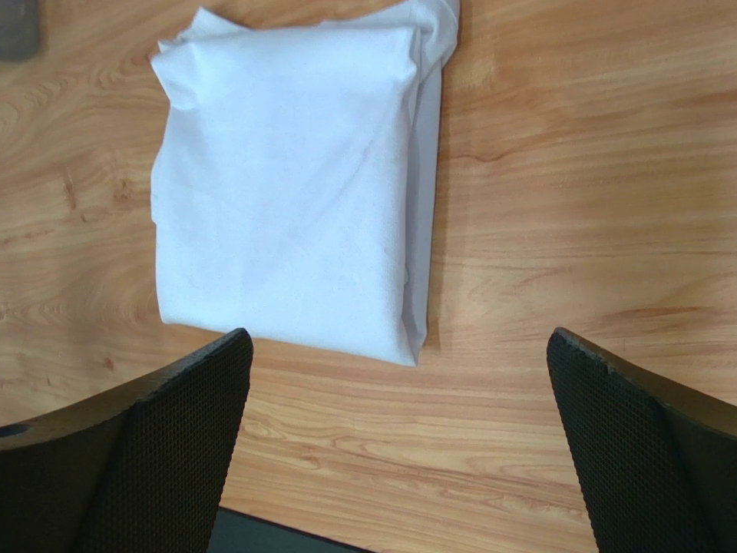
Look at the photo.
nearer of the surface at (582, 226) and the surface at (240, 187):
The surface at (582, 226).
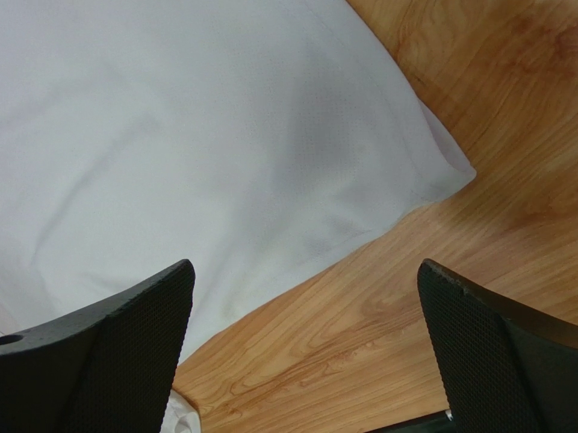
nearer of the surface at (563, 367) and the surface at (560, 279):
The surface at (563, 367).
